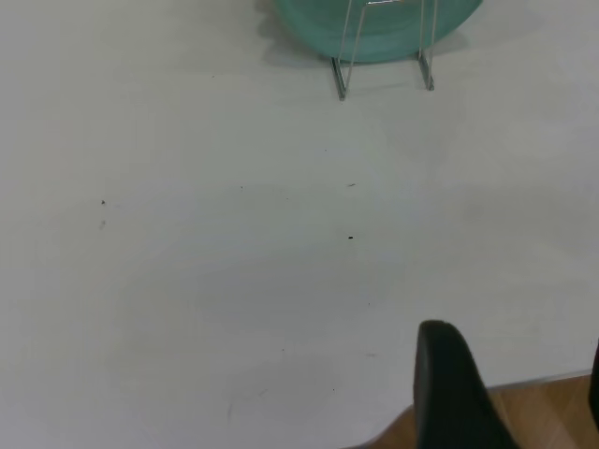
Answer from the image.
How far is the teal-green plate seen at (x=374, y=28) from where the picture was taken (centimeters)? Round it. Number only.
52
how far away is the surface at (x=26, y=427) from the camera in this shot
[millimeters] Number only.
409
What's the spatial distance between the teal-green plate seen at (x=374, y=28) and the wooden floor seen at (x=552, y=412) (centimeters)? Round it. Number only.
35
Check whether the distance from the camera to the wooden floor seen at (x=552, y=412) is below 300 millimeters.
No.
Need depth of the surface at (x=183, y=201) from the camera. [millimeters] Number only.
489
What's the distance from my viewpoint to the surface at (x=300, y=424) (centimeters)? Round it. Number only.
41
